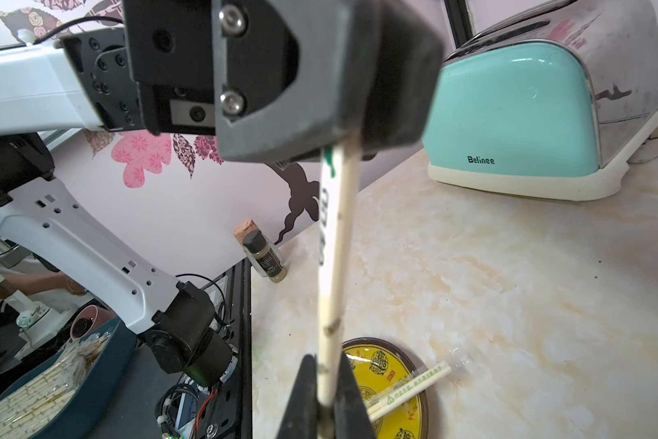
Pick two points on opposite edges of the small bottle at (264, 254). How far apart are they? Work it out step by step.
Physical span ≈ 11.1 cm
Edge pixels: (248, 234), (283, 278)
Span in pixels = √((283 − 248)² + (278 − 234)²) = 56 px
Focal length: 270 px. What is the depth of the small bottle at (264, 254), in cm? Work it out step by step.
Depth = focal length × physical span / span in pixels = 270 × 11.1 / 56 = 53.5 cm
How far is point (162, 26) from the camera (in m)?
0.099
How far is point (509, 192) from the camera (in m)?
0.399
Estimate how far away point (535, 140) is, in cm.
33.4
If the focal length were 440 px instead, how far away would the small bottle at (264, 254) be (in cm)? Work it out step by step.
Depth = focal length × physical span / span in pixels = 440 × 11.1 / 56 = 87.2 cm
